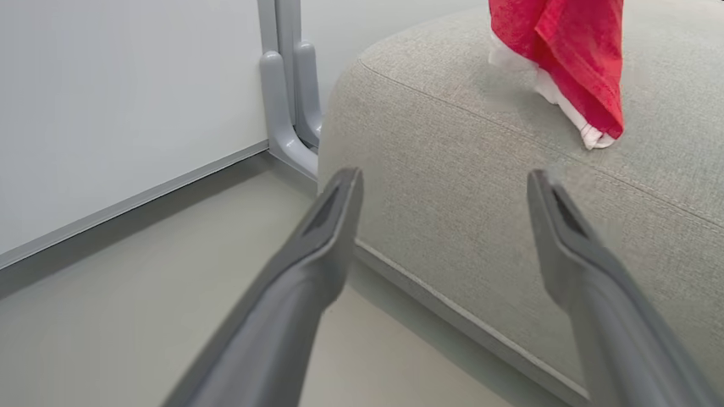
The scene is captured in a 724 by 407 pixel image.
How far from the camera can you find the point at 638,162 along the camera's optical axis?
304 millimetres

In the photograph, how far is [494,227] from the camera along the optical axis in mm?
369

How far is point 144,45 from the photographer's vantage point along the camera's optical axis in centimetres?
53.9

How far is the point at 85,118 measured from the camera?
0.538 meters

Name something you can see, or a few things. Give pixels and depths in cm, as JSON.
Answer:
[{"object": "seat", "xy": [694, 189], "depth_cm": 28.3}, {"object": "grey post", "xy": [289, 36], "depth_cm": 68.7}]

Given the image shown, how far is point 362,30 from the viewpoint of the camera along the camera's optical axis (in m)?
0.800

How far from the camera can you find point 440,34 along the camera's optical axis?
45.9cm

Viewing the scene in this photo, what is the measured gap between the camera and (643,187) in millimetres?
296

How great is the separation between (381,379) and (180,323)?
0.862 ft

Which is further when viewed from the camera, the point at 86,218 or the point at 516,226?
the point at 86,218

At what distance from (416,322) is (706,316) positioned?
36.1cm

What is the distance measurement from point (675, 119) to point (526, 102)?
0.449ft

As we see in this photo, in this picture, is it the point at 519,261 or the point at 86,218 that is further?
the point at 86,218

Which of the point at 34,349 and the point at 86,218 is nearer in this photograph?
the point at 34,349

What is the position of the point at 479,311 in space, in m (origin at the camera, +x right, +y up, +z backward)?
(0.126, -0.115, -0.438)

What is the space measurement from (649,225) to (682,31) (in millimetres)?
437

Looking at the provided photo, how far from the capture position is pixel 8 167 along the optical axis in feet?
1.665

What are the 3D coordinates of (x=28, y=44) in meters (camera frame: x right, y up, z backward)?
(-0.345, 0.166, -0.459)
